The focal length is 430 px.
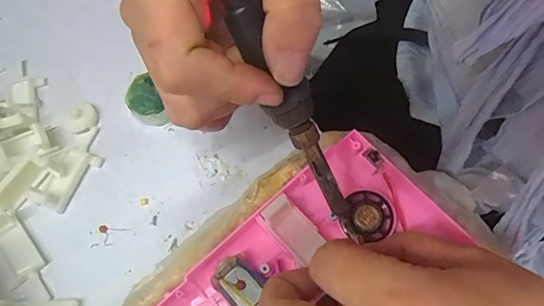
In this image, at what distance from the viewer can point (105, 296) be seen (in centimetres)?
24.7

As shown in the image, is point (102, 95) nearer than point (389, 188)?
No

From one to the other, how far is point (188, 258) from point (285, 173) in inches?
2.64

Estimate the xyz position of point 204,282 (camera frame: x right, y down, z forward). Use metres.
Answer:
(-0.035, 0.067, 0.221)

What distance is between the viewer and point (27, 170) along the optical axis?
26.1 cm

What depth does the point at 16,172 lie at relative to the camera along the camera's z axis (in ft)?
0.843

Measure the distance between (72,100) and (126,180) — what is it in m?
0.074

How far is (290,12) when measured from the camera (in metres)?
0.156

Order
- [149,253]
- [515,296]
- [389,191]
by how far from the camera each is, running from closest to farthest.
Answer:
1. [515,296]
2. [389,191]
3. [149,253]

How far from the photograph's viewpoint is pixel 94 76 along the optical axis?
1.002 ft

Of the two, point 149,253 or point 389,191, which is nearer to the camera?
point 389,191

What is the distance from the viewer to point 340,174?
0.795ft

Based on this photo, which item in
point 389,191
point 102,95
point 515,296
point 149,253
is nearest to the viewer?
point 515,296

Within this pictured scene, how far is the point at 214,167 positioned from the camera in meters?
0.277

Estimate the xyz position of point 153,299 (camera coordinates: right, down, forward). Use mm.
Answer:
(-59, 72, 211)

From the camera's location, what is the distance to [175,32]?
0.150 meters

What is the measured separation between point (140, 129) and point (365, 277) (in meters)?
0.191

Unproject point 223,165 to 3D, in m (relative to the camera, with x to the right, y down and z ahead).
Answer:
(-0.032, 0.008, 0.278)

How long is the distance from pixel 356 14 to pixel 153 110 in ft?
1.975

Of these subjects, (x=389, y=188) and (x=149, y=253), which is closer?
(x=389, y=188)

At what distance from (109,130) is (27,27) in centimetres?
11.2

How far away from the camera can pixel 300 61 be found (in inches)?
6.51

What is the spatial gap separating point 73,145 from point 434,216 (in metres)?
0.227
